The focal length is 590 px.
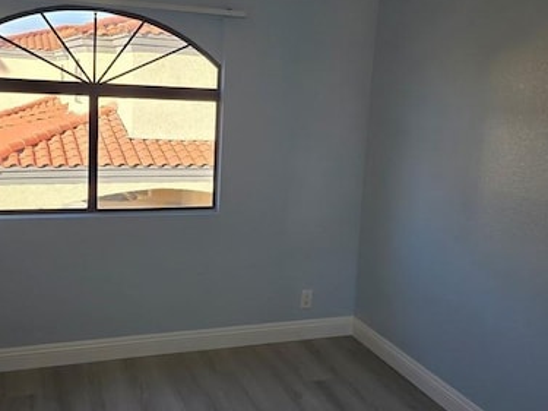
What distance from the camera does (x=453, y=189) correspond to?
3.17m

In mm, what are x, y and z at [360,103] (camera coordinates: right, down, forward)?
(565, -674, 3847)

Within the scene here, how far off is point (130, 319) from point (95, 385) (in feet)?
1.49

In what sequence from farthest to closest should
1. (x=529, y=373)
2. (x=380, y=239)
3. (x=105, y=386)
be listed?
(x=380, y=239) > (x=105, y=386) > (x=529, y=373)

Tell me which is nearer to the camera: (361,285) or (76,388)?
(76,388)

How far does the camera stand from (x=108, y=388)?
10.6 ft

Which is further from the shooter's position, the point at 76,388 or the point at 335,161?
the point at 335,161

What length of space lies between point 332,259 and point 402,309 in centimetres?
60

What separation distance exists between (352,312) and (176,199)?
1475 mm

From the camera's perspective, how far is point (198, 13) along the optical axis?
3.35 m

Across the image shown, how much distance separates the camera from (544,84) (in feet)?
8.53

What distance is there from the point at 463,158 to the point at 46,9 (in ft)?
7.76

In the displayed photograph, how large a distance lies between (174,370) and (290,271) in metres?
0.97

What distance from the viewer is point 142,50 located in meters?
3.36

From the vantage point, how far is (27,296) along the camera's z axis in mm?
3303

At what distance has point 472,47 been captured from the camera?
300 cm

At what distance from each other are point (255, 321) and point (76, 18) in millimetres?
2154

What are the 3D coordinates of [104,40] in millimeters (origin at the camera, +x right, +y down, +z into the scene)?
(-966, -940, 3271)

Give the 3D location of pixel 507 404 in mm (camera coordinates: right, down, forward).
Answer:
(1108, 941, 2875)

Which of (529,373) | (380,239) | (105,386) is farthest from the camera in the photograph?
(380,239)

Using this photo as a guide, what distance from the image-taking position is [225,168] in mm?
3591

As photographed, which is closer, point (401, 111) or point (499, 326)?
point (499, 326)

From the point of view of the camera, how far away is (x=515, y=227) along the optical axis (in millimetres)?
2791
